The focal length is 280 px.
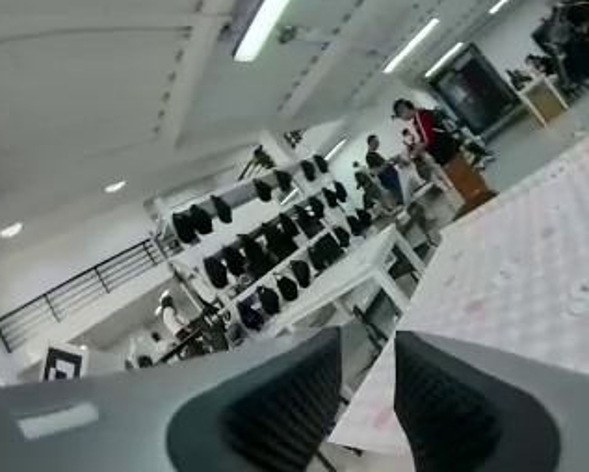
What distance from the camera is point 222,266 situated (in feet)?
7.088

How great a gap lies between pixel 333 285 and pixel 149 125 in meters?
2.428

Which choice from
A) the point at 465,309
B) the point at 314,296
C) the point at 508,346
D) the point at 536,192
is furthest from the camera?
the point at 314,296

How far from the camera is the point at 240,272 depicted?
2.300 metres

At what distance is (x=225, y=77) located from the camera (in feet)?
8.755

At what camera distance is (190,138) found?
10.425ft

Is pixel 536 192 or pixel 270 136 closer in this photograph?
pixel 536 192

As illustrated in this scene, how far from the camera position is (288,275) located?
245.7cm

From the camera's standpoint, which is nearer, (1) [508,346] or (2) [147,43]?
(1) [508,346]

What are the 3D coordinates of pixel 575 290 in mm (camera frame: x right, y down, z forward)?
(356, 89, 253)

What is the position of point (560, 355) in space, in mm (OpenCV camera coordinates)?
(280, 148, 216)

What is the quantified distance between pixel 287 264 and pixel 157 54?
79.69 inches

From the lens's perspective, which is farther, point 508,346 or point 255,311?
point 255,311

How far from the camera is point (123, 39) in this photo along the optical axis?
1620 mm

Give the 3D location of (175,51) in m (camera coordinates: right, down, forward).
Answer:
(-1.044, -1.445, 1.999)

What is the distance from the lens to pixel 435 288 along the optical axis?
0.603 m

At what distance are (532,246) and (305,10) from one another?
9.759 feet

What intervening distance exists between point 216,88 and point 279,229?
5.372 feet

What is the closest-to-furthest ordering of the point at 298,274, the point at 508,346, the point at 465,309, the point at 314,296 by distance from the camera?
the point at 508,346 → the point at 465,309 → the point at 314,296 → the point at 298,274

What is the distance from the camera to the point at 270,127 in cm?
386.9

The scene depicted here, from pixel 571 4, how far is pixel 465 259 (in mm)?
2730

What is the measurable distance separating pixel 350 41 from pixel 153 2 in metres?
2.485

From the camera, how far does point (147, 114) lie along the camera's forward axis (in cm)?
250.4
